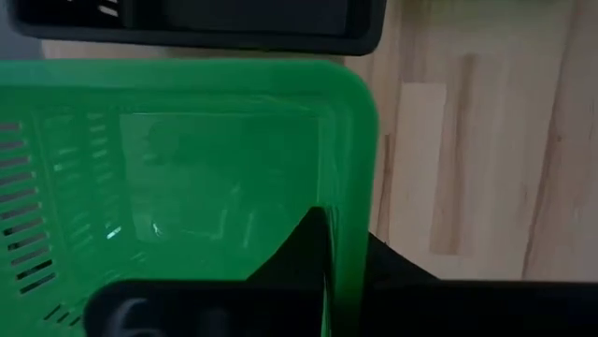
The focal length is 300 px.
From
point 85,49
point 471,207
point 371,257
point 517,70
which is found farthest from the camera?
point 85,49

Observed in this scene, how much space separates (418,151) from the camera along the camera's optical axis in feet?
0.99

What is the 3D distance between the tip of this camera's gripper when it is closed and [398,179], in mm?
220

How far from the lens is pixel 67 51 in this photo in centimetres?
33.7

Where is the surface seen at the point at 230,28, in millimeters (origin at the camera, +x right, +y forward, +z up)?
(-71, 303, 144)

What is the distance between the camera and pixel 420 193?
12.18 inches

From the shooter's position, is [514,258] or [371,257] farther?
[514,258]

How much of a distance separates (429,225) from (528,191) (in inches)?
3.83

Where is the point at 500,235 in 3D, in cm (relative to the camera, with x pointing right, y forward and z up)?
(20.2, 30.4, -6.4)

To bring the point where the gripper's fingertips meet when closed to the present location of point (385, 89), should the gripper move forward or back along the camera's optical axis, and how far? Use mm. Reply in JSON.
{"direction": "forward", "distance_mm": 186}

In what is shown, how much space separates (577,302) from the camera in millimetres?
35

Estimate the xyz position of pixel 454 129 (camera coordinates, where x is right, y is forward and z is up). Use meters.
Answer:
(0.148, 0.291, 0.041)

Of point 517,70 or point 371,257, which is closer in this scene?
point 371,257

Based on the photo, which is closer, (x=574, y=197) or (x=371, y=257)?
(x=371, y=257)

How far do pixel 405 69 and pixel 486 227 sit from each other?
178 mm

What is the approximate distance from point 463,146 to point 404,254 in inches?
4.99

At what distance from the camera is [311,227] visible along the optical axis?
0.09 meters

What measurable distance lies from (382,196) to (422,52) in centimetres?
14.4

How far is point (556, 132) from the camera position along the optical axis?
0.28 m

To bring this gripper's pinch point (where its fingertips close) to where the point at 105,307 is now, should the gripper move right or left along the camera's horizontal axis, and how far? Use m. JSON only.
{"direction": "left", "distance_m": 0.032}

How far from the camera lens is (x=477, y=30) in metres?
0.27

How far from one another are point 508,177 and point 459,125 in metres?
0.07

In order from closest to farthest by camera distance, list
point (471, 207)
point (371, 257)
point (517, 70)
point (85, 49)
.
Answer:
1. point (371, 257)
2. point (517, 70)
3. point (471, 207)
4. point (85, 49)

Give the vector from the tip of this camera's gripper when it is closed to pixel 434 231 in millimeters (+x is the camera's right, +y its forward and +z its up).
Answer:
(129, 205, -43)

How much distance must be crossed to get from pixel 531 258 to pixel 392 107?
0.21 metres

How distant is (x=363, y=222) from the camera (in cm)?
6.7

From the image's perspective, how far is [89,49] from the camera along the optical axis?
33.2cm
